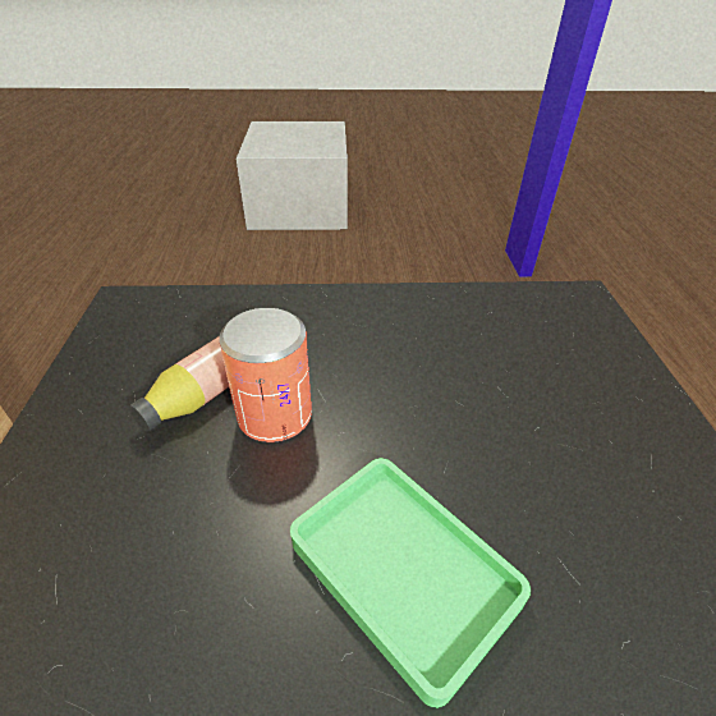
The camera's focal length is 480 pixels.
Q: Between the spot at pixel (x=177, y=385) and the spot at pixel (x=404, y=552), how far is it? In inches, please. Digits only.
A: 10
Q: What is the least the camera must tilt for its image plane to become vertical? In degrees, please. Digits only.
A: 42
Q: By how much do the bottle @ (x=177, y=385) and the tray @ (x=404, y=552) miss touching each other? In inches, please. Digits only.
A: 6
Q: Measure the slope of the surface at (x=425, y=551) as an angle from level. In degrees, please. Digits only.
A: 0
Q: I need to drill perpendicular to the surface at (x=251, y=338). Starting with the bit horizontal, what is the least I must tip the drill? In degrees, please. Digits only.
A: 90
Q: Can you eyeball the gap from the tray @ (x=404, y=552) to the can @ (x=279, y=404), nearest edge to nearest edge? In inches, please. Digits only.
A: 3
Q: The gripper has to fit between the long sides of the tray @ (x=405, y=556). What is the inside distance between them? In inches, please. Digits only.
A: 4
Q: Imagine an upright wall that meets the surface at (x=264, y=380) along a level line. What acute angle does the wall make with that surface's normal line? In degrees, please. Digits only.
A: 90
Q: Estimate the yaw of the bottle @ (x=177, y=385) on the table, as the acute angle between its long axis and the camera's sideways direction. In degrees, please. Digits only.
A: 52
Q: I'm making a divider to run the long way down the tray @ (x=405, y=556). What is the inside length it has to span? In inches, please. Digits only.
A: 6
